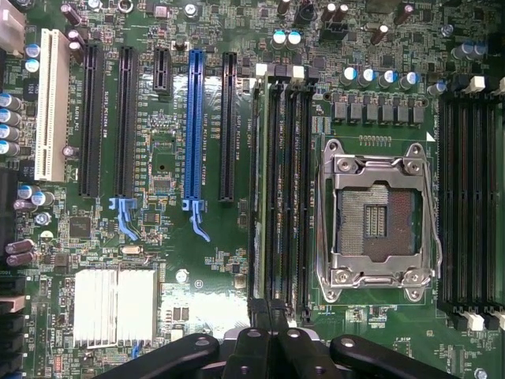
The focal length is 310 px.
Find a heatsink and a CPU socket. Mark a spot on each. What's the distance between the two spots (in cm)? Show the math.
Heatsink: at (115, 307), depth ≈ 17.9 cm
CPU socket: at (378, 213), depth ≈ 20.0 cm
Difference across the image ≈ 16.9 cm
Depth difference = 20.0 − 17.9 = 2.1 cm
Straight-line distance = √(difference across the image² + depth difference²) = √(16.9² + 2.1²) = 17.0 cm
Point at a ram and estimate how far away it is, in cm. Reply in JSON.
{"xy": [259, 181], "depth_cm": 19.3}
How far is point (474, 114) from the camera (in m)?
0.20
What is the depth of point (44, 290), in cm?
18.4
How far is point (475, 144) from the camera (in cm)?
20.5
